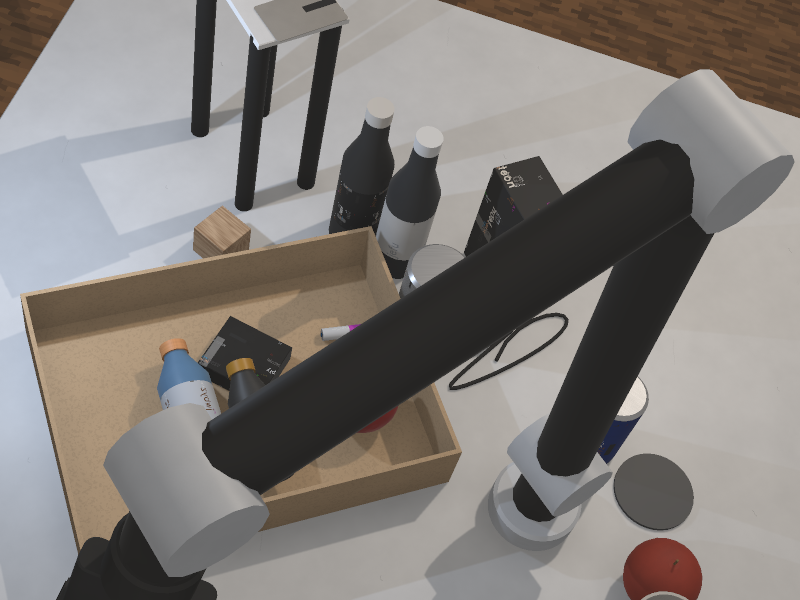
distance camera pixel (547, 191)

4.8 feet

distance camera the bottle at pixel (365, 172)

4.8 feet

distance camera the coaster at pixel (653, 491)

4.8 feet

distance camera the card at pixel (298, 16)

4.5 feet

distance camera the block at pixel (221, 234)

4.9 feet

